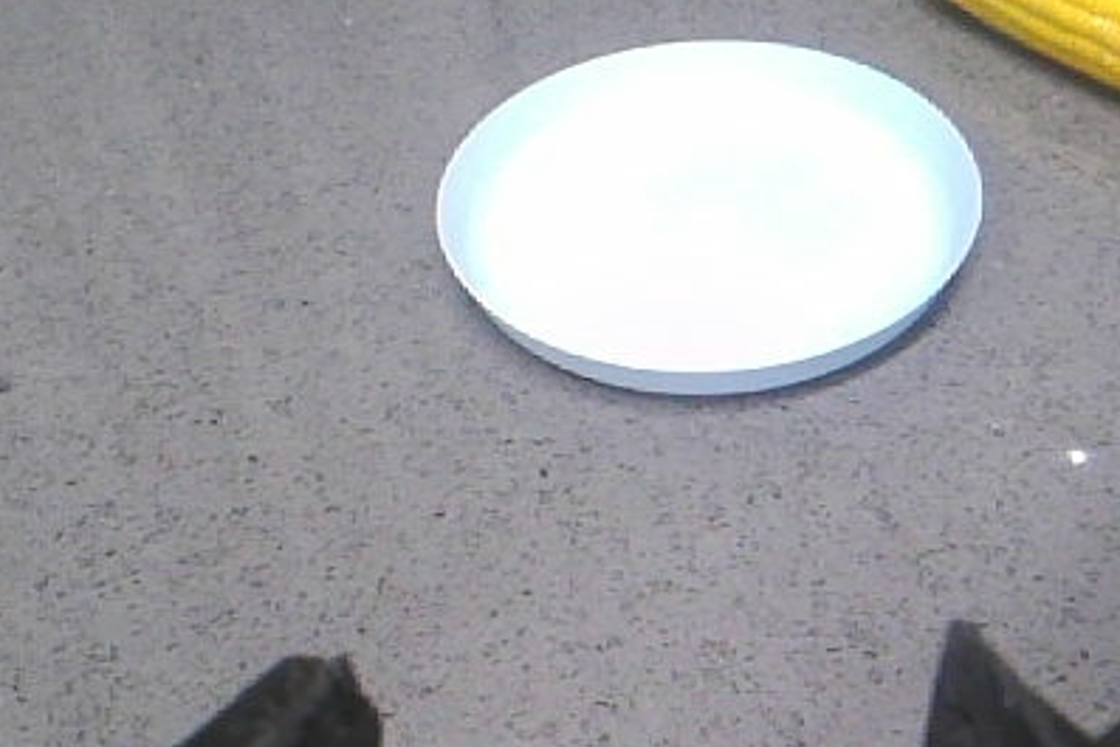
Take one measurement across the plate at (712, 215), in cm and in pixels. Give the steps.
Actual size ≈ 17.8 cm
Opposite edges: (438, 218), (977, 218)
Size in the image = 977 - 438 = 539 px
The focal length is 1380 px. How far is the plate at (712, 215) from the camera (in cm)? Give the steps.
Distance from the camera = focal length * actual size / size in the image = 1380 * 17.8 / 539 = 45.6 cm
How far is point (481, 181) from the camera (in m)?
0.49
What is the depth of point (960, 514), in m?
0.39
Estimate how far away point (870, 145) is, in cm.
50.3
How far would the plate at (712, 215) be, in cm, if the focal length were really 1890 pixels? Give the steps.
Distance from the camera = focal length * actual size / size in the image = 1890 * 17.8 / 539 = 62.4 cm
